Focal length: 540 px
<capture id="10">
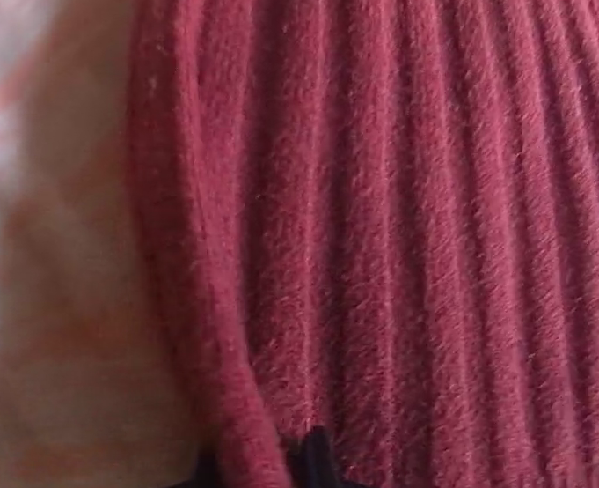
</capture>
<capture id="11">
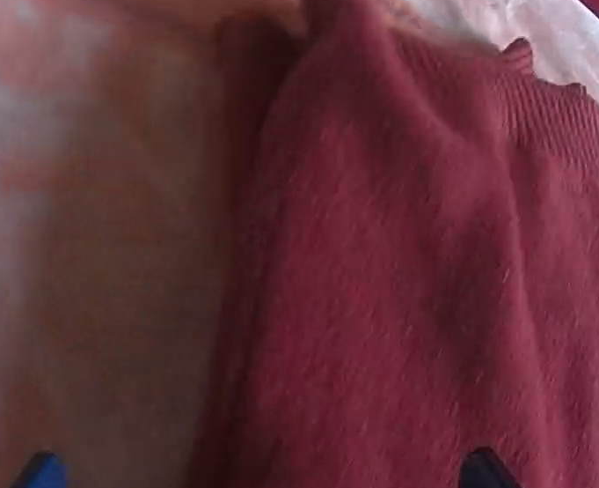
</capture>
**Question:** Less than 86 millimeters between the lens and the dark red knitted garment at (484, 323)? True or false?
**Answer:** false

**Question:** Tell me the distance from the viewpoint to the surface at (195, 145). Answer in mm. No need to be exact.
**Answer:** 199

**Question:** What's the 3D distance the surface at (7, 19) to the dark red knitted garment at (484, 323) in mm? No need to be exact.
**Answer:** 224

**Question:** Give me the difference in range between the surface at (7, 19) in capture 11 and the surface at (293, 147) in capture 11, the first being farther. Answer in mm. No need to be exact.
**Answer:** 33

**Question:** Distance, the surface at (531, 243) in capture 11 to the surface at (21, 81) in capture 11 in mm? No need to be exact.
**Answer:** 213

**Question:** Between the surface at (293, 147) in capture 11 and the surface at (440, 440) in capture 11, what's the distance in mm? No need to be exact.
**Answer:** 95

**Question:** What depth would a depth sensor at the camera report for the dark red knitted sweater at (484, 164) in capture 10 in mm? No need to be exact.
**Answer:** 164

